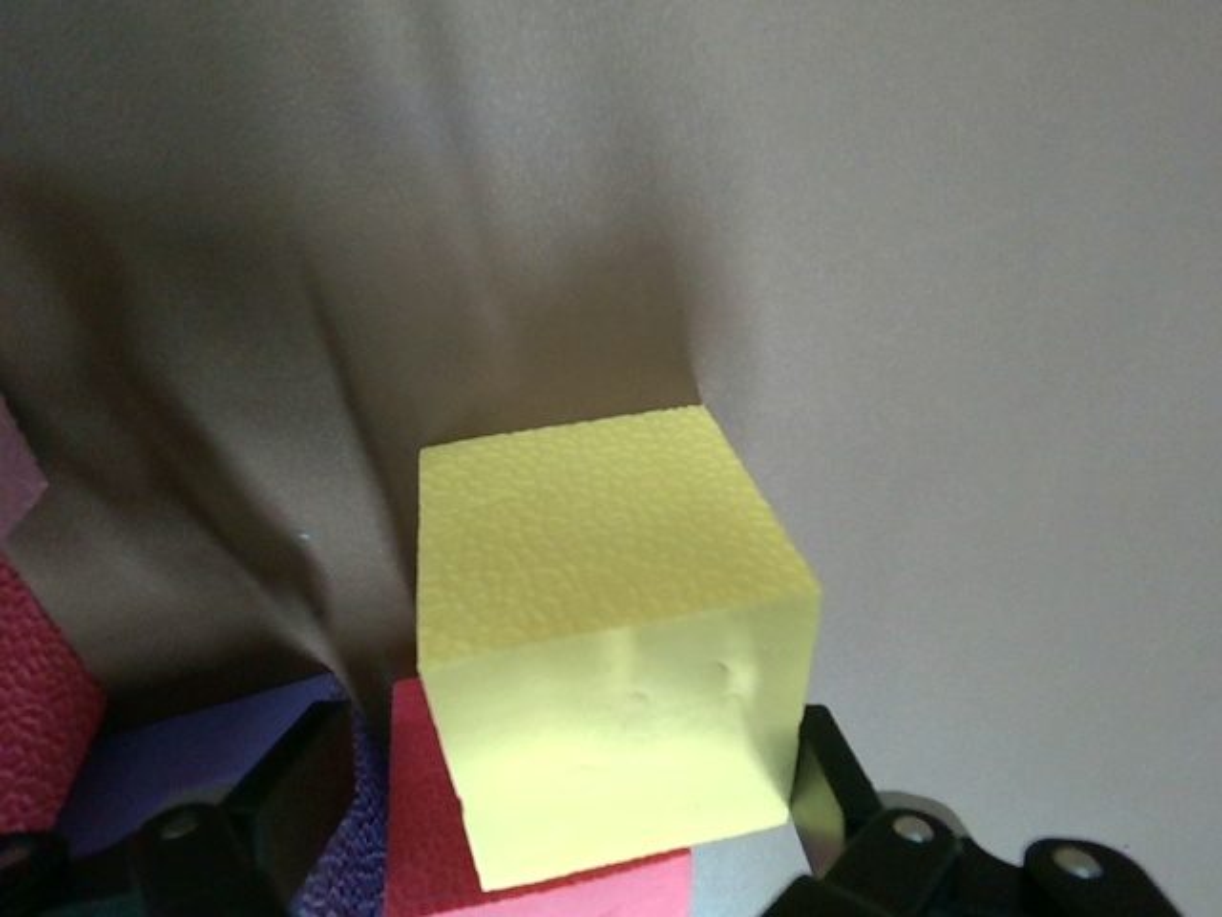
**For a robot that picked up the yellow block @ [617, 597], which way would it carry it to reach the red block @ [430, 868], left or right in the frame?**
left

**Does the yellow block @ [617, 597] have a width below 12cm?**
Yes.

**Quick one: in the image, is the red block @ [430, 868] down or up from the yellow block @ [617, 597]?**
down

